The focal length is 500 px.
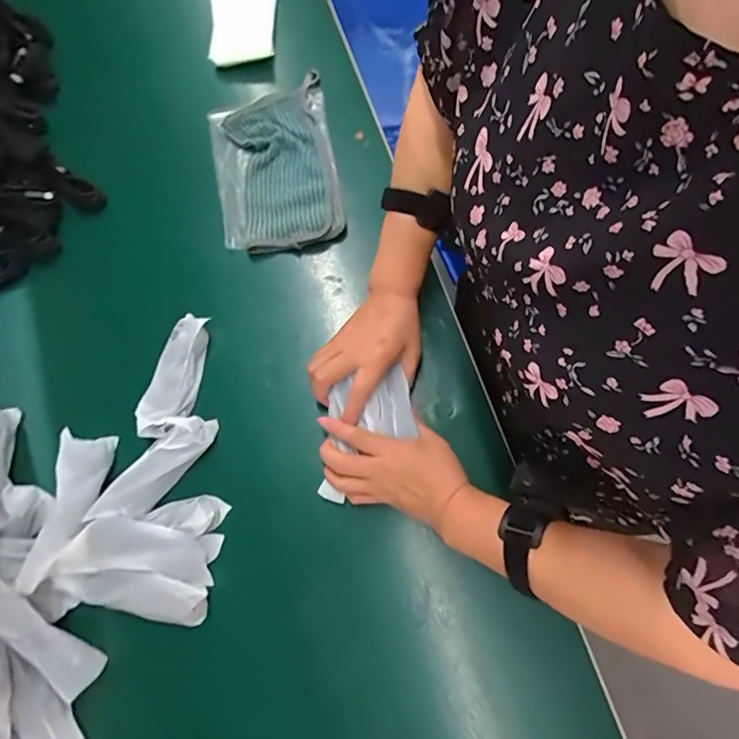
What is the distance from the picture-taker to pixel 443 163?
1.505ft

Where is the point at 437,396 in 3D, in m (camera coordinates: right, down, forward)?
(0.074, 0.030, 0.544)

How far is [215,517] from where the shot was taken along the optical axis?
1.659 feet

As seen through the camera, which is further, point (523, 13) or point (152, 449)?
point (152, 449)

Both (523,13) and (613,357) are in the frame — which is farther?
(523,13)

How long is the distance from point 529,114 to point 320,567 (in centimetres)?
60.1

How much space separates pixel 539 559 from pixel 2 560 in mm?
489

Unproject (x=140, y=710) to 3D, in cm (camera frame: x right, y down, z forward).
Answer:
(-25.7, 38.3, 56.1)

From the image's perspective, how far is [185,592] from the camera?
47.1 cm

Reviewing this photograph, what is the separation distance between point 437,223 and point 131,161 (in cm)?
80.6

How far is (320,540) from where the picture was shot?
2.231 ft

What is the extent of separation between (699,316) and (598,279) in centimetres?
4.2

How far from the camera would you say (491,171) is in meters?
0.283

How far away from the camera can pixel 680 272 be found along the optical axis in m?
0.190

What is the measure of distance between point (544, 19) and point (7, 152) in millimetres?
641

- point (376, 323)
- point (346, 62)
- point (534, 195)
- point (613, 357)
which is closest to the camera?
point (613, 357)

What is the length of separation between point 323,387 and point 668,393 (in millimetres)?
335

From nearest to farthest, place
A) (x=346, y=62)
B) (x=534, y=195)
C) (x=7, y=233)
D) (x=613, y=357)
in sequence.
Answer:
(x=613, y=357) → (x=534, y=195) → (x=7, y=233) → (x=346, y=62)

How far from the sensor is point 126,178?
99.1 centimetres

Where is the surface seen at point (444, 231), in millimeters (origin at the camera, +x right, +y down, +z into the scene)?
(78, -143, 520)

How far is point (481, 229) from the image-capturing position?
29.4cm

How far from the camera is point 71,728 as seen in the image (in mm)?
445

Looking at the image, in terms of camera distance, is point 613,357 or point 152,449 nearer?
point 613,357
